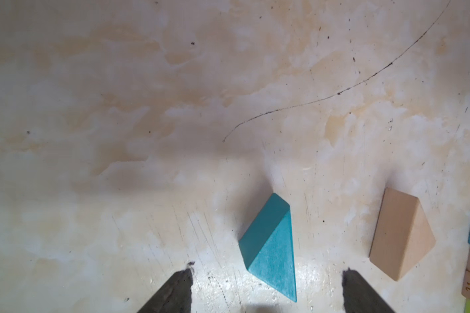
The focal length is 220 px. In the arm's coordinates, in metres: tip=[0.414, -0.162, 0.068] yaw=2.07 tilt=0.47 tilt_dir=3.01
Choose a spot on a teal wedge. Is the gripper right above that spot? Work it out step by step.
Teal wedge: at (268, 247)
Where the gripper would land: (243, 242)
Gap right in the picture ≈ 0.011 m
Gap up in the picture ≈ 0.002 m
Picture right, in the arm's axes = (cos(yaw), sin(yaw)) = (cos(2.07), sin(2.07)) = (-0.479, 0.878)
Picture up, in the arm's axes = (-sin(yaw), cos(yaw)) = (-0.878, -0.479)
Move = gap right · picture right + gap up · picture up = 0.011 · (-0.479, 0.878) + 0.002 · (-0.878, -0.479) = (-0.007, 0.009) m
Goal = tip + move = (0.414, -0.162) + (-0.007, 0.009) = (0.407, -0.153) m
Distance to move = √((-0.007)² + 0.009²) = 0.011 m
Lined up (within 0.02 m)? 0.011 < 0.02, so yes
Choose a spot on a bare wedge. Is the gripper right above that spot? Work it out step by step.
Bare wedge: at (400, 233)
Where the gripper would land: (243, 242)
Gap right in the picture ≈ 0.113 m
Gap up in the picture ≈ -0.006 m, ignoring height (the point only appears above the landing spot because of the viewpoint)
Picture right, in the arm's axes = (cos(yaw), sin(yaw)) = (cos(2.07), sin(2.07)) = (-0.479, 0.878)
Picture up, in the arm's axes = (-sin(yaw), cos(yaw)) = (-0.878, -0.479)
Move = gap right · picture right + gap up · picture up = 0.113 · (-0.479, 0.878) + (-0.006) · (-0.878, -0.479) = (-0.049, 0.102) m
Goal = tip + move = (0.414, -0.162) + (-0.049, 0.102) = (0.365, -0.060) m
Distance to move = √((-0.049)² + 0.102²) = 0.113 m
Lined up (within 0.02 m)? 0.113 ≥ 0.02, so no
